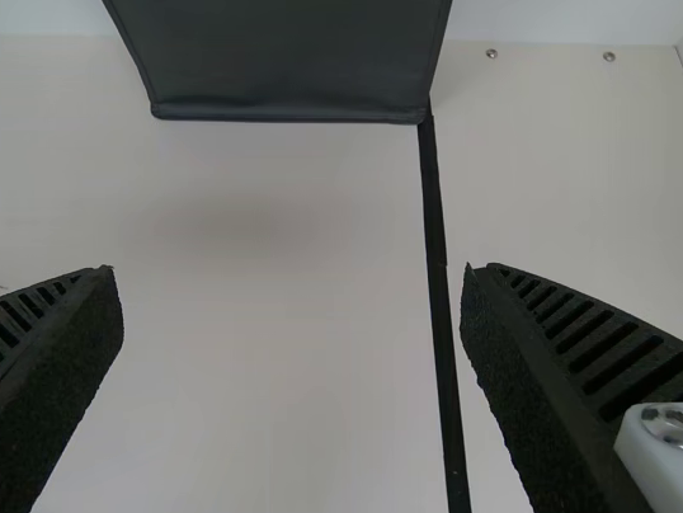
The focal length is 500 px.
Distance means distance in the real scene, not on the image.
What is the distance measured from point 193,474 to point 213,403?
0.056 m

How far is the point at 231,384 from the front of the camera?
0.422 meters

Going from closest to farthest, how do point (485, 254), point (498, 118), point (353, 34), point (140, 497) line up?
point (140, 497) < point (353, 34) < point (485, 254) < point (498, 118)

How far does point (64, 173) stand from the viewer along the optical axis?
50.1cm

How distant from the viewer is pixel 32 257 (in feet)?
1.518

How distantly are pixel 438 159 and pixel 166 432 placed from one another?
0.366 m

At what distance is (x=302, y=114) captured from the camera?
1.743 ft

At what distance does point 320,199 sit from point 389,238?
7.8 centimetres

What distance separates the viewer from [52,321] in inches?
3.47

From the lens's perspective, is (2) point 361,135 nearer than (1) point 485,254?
No

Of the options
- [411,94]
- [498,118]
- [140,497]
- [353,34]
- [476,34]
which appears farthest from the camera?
[476,34]

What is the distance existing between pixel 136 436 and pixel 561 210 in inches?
17.52

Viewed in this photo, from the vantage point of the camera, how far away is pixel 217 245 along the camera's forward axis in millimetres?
474

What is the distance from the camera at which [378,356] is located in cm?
43.7

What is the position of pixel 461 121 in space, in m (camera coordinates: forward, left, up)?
(0.545, -0.131, 0.148)

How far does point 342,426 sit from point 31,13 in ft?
1.869

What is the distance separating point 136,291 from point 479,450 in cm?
32.8

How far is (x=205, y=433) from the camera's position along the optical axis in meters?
0.405

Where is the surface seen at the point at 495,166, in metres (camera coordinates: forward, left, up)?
(0.522, -0.161, 0.093)

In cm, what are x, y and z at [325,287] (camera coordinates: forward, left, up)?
(46.1, 1.5, -2.9)

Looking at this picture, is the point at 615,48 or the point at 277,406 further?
the point at 615,48

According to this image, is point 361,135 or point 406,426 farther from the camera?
point 361,135

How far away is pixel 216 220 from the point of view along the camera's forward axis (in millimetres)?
486
